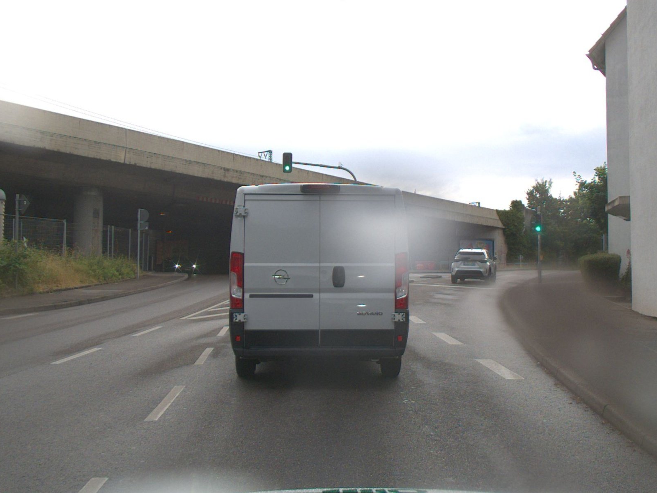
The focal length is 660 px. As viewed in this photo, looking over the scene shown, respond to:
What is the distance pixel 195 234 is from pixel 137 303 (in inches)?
2156

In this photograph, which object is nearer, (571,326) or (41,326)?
(571,326)

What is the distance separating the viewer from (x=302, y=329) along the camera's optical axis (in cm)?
728

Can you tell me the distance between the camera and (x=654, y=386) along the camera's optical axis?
6957 millimetres

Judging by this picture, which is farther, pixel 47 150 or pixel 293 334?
pixel 47 150

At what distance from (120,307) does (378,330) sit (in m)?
12.5

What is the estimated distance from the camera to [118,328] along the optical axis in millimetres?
13124

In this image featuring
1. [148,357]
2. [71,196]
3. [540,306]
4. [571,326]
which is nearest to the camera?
[148,357]

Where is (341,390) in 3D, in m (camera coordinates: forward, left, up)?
(7.18, -0.14, -1.49)

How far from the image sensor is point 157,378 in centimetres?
787

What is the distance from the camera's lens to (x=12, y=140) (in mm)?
30244

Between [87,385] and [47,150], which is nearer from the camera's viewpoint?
[87,385]

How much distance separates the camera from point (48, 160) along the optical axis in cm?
3391

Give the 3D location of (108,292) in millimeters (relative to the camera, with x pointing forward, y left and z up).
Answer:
(22325, 7348, -1474)

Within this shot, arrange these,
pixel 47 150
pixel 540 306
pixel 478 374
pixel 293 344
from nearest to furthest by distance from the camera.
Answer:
1. pixel 293 344
2. pixel 478 374
3. pixel 540 306
4. pixel 47 150

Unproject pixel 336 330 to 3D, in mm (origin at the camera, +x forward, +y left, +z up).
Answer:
(7240, -89, -869)

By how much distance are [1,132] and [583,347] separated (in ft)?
91.5

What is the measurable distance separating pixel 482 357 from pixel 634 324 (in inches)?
168

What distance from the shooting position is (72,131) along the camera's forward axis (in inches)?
1279

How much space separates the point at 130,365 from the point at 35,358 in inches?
64.2

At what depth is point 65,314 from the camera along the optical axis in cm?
1643

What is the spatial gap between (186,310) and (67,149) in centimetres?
1882

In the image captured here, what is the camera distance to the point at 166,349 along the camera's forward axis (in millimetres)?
10244
